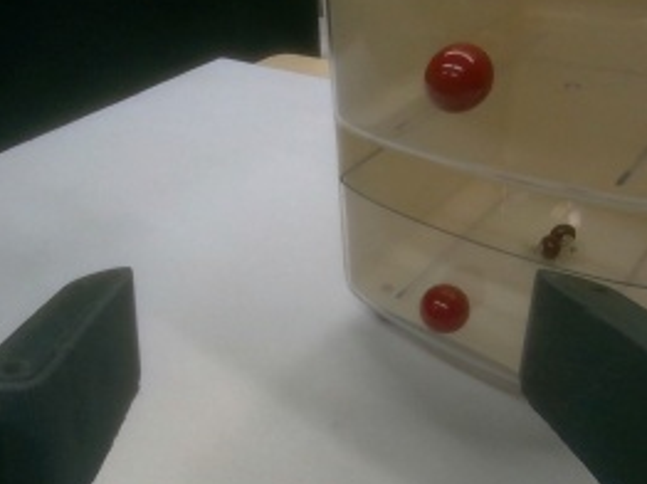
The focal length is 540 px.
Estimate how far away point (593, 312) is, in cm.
8.2
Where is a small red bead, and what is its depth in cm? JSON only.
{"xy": [443, 304], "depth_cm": 18.7}
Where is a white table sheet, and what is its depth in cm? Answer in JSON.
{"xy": [314, 443], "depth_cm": 21.8}
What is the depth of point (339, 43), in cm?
18.9
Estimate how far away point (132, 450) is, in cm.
22.6
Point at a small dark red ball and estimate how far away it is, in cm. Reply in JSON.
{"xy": [458, 75], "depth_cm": 13.5}
